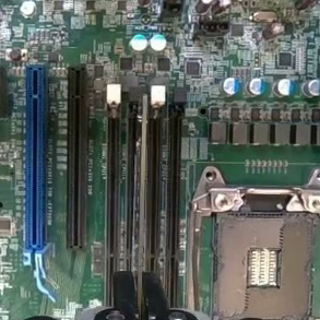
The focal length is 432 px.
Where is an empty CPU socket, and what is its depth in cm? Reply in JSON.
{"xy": [264, 263], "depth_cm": 21.9}
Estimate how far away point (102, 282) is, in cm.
22.2
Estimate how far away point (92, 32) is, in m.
0.22
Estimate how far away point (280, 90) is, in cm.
20.8
